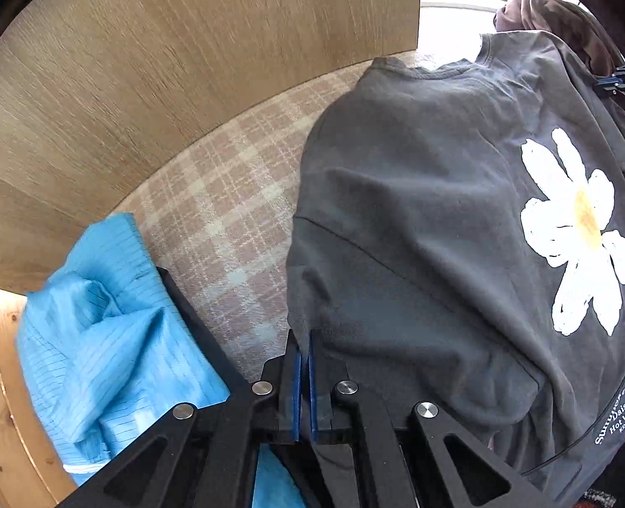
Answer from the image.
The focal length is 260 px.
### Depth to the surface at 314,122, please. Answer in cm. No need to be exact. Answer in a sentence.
The camera is separated from the surface at 314,122 by 16 cm.

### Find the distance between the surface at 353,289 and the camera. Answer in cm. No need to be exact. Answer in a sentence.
The image puts the surface at 353,289 at a depth of 12 cm.

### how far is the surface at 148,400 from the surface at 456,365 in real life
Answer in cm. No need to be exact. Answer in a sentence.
distance from the surface at 456,365 to the surface at 148,400 is roughly 16 cm

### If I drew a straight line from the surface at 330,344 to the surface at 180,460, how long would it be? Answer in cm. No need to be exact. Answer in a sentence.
As the crow flies, the surface at 330,344 to the surface at 180,460 is 9 cm.

